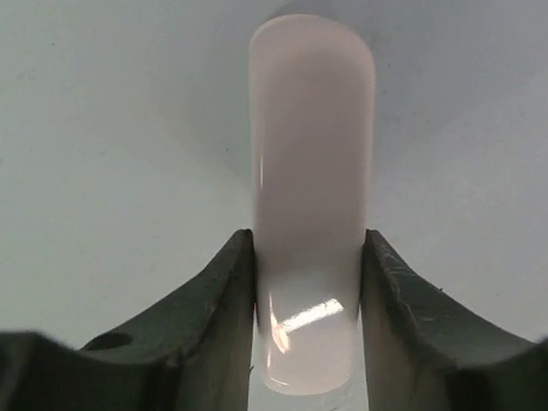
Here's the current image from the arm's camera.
<question>I want to know how far the point at (186,127) is from the camera. Use inches. No need to be exact.</question>
<answer>Relative to the camera, the point at (186,127) sits at a depth of 6 in.</answer>
<question>I want to know how far the point at (61,134) is from the camera. Use inches. No need to be exact.</question>
<answer>Relative to the camera, the point at (61,134) sits at a depth of 6 in.</answer>
<question>I want to know how far the point at (436,213) is from the camera. Use inches. No need to be exact.</question>
<answer>Relative to the camera, the point at (436,213) sits at a depth of 7 in.</answer>
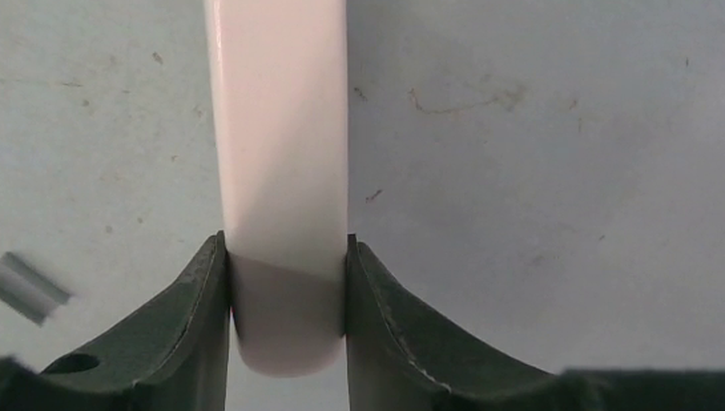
<question>I want to know how far the point at (548,150) is from the camera. Use inches. No need to be exact.</question>
<answer>Relative to the camera, the point at (548,150) sits at a depth of 8 in.</answer>
<question>I want to know how far the point at (671,4) is from the camera. Use inches. No need to be exact.</question>
<answer>Relative to the camera, the point at (671,4) sits at a depth of 8 in.</answer>
<question>I want to know how far the point at (109,262) is from the camera. Use inches. No need to be exact.</question>
<answer>Relative to the camera, the point at (109,262) sits at a depth of 7 in.</answer>
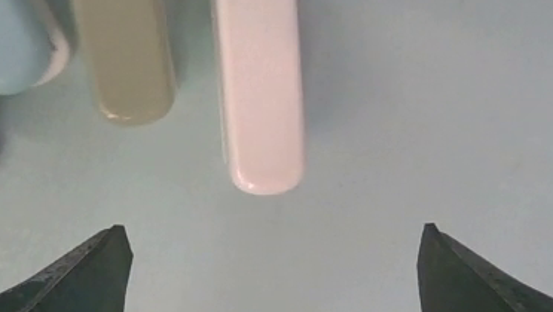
<question>I want to know how far the point at (431,207) is from the camera. Use inches. No need to be exact.</question>
<answer>Relative to the camera, the point at (431,207) sits at a depth of 12 in.</answer>
<question>I want to know how far the point at (415,229) is from the camera. Use inches. No need to be exact.</question>
<answer>Relative to the camera, the point at (415,229) sits at a depth of 12 in.</answer>
<question>I want to know how far the point at (97,182) is from the camera. Use inches. No need to be exact.</question>
<answer>Relative to the camera, the point at (97,182) sits at a depth of 10 in.</answer>
